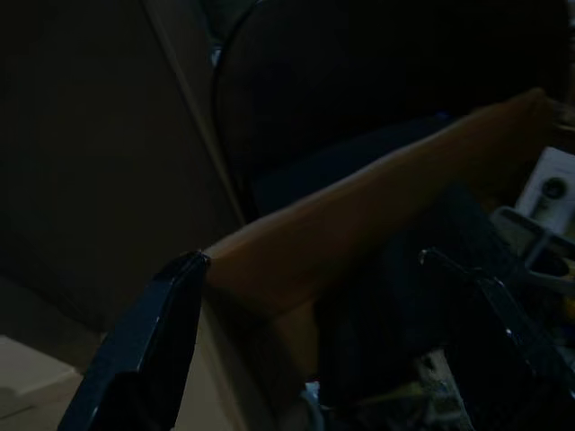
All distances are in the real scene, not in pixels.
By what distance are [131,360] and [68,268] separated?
876 millimetres

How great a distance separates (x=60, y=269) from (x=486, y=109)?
85.9 cm

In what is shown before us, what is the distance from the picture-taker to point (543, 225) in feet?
1.040

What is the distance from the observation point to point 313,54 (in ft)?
1.241

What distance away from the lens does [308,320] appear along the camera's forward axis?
1.530 ft

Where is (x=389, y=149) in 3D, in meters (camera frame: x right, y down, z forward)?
(0.110, -0.073, 0.413)

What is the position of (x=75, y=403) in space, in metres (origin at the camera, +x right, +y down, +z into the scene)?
(-0.037, 0.032, 0.061)

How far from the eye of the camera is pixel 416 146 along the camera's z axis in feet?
1.272

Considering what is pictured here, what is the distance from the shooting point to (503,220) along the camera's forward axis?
0.329 m

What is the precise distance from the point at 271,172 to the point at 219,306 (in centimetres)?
15.7

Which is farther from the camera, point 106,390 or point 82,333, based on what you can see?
point 82,333

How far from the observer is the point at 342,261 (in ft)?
1.458

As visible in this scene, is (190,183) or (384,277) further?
(190,183)

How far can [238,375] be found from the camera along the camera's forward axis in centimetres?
31.5

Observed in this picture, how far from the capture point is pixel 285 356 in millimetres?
446

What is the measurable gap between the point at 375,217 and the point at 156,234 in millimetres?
559

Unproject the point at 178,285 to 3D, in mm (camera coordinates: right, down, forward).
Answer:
(-26, 16, 84)

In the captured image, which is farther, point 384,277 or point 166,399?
point 384,277

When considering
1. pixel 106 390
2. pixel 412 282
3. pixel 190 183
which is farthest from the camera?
pixel 190 183

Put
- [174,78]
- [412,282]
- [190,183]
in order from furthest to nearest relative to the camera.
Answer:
[190,183] → [174,78] → [412,282]

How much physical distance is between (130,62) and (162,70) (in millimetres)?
45

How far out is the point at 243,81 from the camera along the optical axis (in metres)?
0.375

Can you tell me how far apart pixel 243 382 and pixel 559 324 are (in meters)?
0.280
